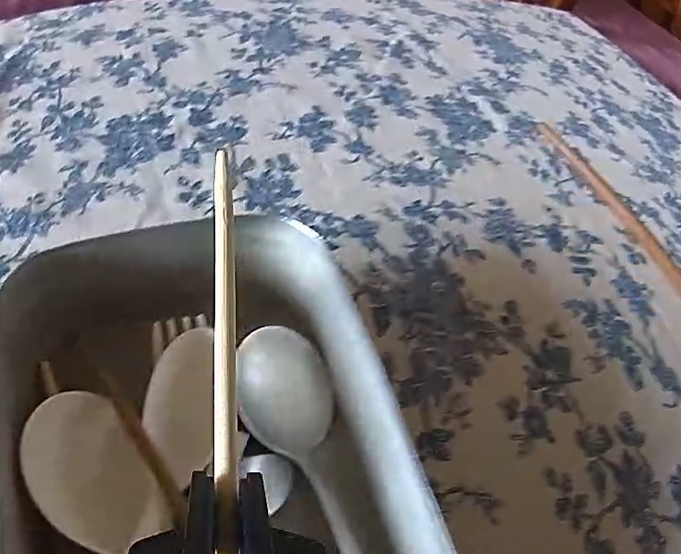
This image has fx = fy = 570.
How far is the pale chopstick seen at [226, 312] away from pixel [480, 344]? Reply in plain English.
The direct distance between the pale chopstick seen at [226, 312] and pixel [480, 344] works out to 15.0 cm.
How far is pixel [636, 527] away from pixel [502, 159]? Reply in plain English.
The direct distance between pixel [636, 527] and pixel [502, 159] works out to 24.7 cm.
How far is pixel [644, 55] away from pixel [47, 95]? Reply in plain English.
The direct distance between pixel [644, 55] and pixel [47, 95] works out to 98.1 cm.
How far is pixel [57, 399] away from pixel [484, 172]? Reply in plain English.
The direct distance between pixel [57, 399] and pixel [484, 172] works out to 28.8 cm.
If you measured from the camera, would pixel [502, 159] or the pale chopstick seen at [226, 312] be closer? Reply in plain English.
Looking at pixel [502, 159] and the pale chopstick seen at [226, 312], the camera sits closer to the pale chopstick seen at [226, 312].
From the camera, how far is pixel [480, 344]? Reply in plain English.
Seen from the camera, pixel [480, 344] lies at a depth of 26.0 cm.
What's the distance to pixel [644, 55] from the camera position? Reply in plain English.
The distance between the lens and pixel [644, 55] is 89.1 cm.
